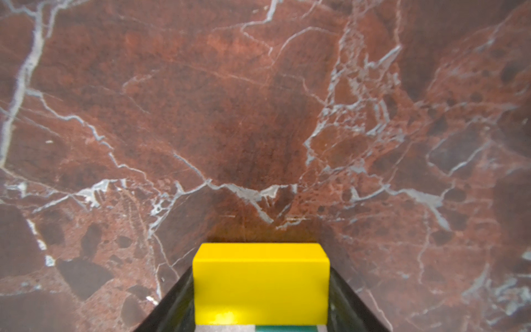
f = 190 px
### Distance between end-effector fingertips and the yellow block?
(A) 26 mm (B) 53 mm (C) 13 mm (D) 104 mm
(C)

